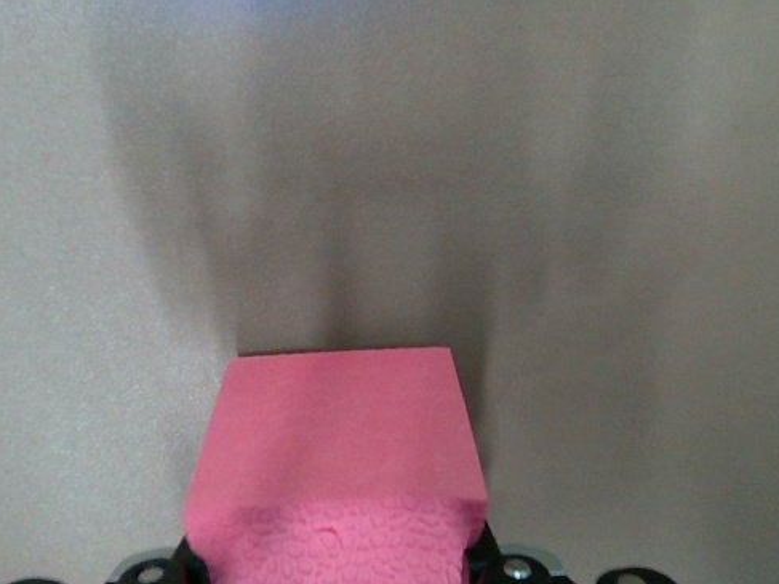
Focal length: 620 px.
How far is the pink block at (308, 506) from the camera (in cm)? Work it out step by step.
Physical size ≈ 5.8 cm
Opposite edges: (184, 506), (485, 506)
Size in pixels = 485 − 184 = 301 px
Distance = focal length × physical size / size in pixels = 620 × 5.8 / 301 = 11.9 cm
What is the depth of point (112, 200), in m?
0.154
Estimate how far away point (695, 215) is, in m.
0.183
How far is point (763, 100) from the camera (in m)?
0.174
